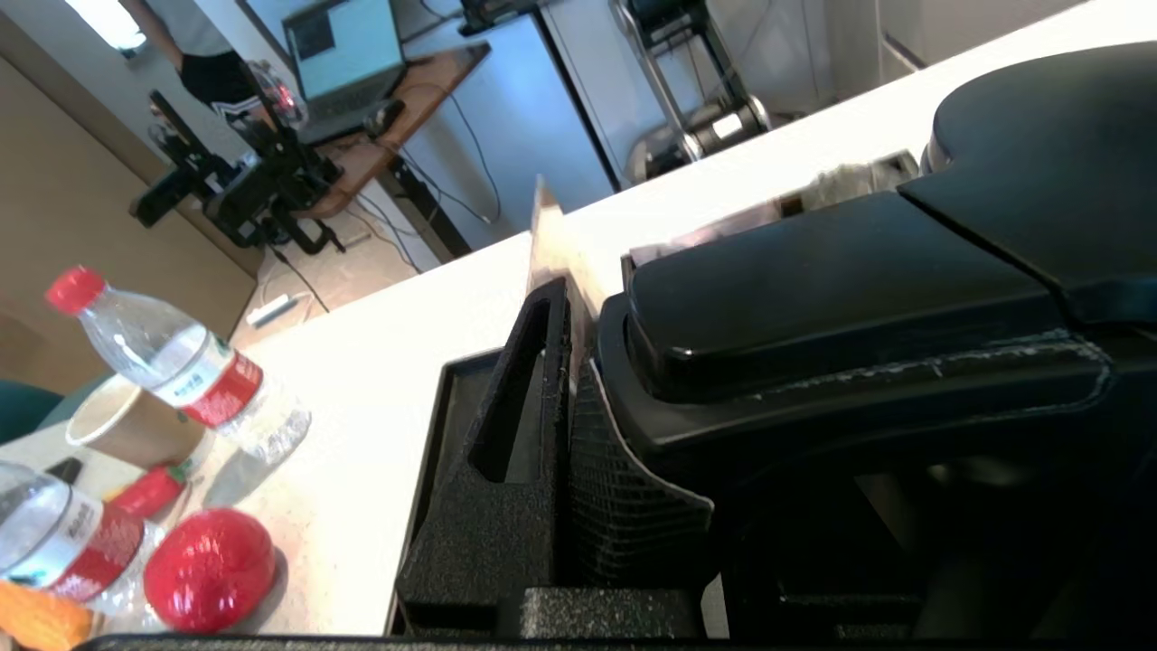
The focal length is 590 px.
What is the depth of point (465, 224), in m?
1.933
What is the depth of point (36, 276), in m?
1.981
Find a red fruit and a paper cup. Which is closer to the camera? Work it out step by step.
Red fruit: pixel (211, 563), depth: about 38.5 cm
Paper cup: pixel (126, 426), depth: about 50.9 cm
Compare the depths: 38.5 < 50.9
Closer to the camera: red fruit
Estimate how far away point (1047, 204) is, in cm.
7.2
